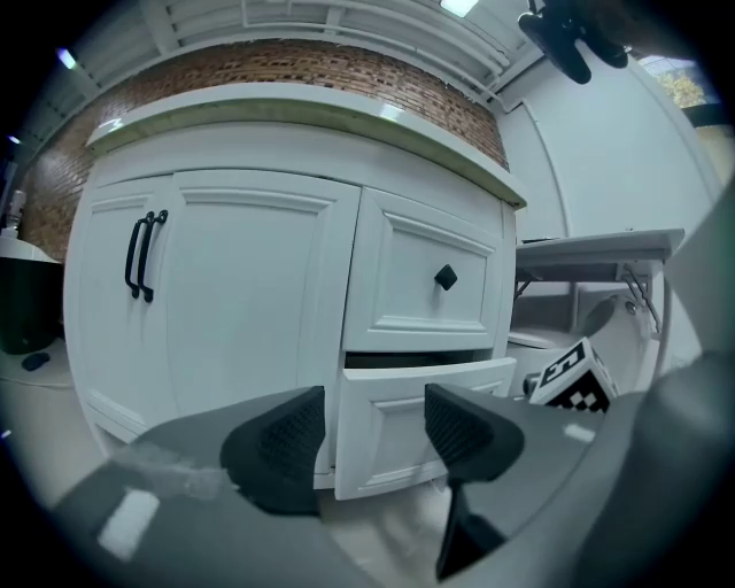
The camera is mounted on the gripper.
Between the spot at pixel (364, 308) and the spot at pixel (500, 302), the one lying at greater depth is the spot at pixel (500, 302).
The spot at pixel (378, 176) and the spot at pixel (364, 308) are 0.189 m apart.
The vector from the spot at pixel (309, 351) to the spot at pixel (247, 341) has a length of 0.078 m.
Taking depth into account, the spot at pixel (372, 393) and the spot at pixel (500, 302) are 0.292 m apart.
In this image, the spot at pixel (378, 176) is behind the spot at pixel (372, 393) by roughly 0.057 m.
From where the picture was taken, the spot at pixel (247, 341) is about 0.181 m away.
